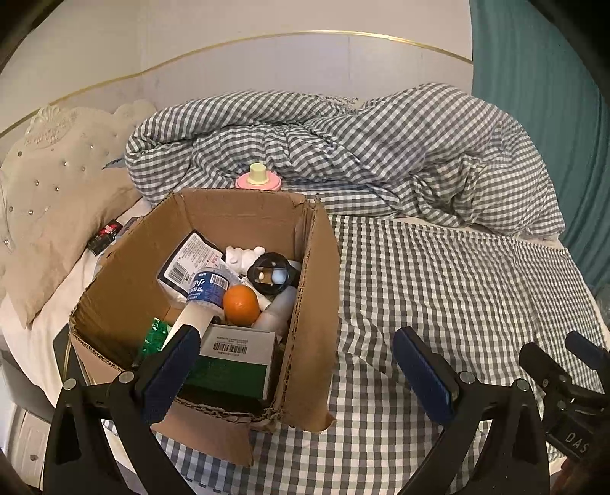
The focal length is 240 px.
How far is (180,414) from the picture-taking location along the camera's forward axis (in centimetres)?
12.5

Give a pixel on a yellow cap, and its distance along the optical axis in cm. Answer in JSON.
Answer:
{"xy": [258, 178], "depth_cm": 39.0}

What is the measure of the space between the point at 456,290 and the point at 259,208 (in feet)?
1.230

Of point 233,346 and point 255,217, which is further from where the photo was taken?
point 255,217

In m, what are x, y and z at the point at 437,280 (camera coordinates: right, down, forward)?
(0.257, 0.037, 0.371)

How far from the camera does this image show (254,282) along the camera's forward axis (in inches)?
13.17

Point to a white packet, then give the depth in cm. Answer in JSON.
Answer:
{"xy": [189, 260], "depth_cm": 34.7}

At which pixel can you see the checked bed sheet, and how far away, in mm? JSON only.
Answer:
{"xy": [458, 289], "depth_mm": 357}

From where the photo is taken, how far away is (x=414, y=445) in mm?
184

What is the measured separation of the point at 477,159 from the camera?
38.2 centimetres

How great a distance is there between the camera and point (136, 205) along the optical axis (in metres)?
0.643

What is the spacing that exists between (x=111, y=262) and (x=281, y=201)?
0.801 ft

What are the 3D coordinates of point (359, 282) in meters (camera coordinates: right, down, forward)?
(0.105, 0.037, 0.381)

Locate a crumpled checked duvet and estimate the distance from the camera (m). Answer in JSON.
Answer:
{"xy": [381, 152], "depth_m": 0.422}

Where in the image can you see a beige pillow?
[57,213]

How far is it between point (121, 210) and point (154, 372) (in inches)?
30.38

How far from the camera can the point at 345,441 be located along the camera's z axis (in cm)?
20.2

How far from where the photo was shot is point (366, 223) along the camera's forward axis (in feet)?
1.623

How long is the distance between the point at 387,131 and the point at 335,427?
0.492 m

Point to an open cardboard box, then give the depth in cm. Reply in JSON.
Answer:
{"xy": [313, 305], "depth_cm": 21.0}

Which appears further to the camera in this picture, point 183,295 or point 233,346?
point 183,295

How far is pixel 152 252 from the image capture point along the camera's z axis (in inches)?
11.78

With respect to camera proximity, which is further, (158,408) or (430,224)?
(430,224)
